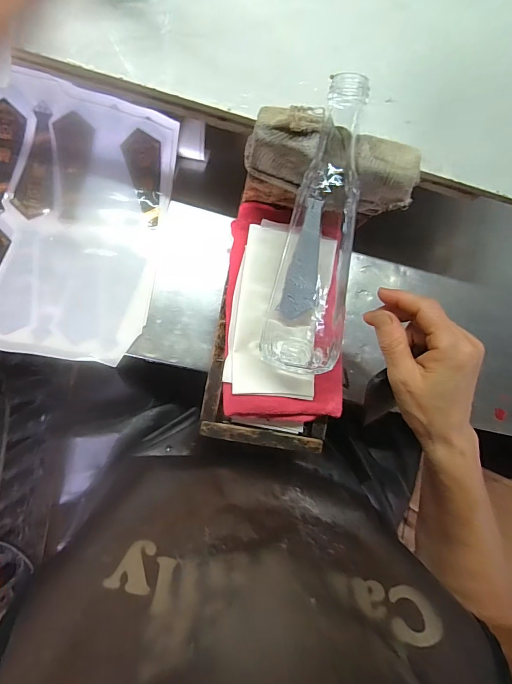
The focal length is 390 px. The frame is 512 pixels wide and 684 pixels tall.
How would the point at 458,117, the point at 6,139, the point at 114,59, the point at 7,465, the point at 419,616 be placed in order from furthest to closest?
the point at 7,465, the point at 6,139, the point at 458,117, the point at 114,59, the point at 419,616

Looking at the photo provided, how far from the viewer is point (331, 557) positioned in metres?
0.265

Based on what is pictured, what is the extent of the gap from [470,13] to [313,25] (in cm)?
13.0

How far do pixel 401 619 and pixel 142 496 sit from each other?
185 mm

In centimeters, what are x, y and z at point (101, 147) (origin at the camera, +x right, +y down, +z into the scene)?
(-15.2, -19.2, 38.1)

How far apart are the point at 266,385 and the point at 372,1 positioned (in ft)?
1.053

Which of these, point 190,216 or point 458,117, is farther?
point 190,216

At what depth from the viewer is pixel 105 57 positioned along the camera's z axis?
28.4cm

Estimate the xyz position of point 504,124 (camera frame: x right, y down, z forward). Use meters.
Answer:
(0.204, -0.179, 0.318)

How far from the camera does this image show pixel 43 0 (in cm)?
27.6

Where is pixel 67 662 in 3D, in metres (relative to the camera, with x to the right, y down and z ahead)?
(-0.081, 0.138, 0.167)

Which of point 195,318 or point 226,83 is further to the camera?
point 195,318

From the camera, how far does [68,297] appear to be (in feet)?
1.237

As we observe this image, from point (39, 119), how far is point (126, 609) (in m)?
0.418

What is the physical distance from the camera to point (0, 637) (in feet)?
0.551

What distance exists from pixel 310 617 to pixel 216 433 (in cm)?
18.6

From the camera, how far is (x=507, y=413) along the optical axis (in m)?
0.458

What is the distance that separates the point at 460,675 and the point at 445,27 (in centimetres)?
45.1

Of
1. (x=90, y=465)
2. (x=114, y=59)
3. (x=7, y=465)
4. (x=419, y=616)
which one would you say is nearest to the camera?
(x=419, y=616)

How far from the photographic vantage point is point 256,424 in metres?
0.375

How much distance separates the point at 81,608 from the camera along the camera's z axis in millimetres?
188

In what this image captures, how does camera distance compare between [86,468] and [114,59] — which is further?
[86,468]

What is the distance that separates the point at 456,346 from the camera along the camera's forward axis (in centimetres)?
28.0
